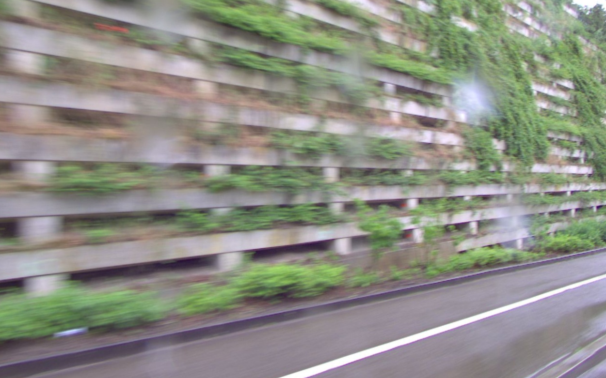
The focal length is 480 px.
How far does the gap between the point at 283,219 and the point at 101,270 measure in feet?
9.15

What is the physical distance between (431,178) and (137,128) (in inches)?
261

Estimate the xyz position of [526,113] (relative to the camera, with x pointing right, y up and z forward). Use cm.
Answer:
(648, 211, 1450)

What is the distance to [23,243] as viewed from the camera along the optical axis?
4881mm

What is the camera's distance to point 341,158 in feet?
28.2

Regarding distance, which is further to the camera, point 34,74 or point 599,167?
point 599,167

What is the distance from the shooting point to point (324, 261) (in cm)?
765

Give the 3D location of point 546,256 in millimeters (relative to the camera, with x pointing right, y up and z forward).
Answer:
(5768, -1551, 11754)

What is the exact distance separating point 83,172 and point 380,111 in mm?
6091

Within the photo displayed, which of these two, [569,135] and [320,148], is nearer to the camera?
[320,148]

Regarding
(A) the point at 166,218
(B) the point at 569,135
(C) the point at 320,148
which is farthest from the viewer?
(B) the point at 569,135

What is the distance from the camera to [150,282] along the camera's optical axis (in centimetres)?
568

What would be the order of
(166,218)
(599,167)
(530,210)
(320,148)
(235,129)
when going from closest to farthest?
(166,218)
(235,129)
(320,148)
(530,210)
(599,167)

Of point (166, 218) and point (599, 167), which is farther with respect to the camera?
point (599, 167)

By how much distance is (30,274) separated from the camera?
4768 millimetres

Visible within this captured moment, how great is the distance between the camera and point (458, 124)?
1205 centimetres

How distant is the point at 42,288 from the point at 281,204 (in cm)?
376

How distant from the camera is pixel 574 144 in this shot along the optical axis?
17371mm

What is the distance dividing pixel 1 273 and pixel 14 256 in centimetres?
19

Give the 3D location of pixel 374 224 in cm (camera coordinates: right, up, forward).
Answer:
(105, -51, 723)

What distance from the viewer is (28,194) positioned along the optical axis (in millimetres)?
4883

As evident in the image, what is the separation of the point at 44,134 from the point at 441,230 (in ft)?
22.7

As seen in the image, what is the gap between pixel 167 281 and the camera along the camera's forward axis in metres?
5.78
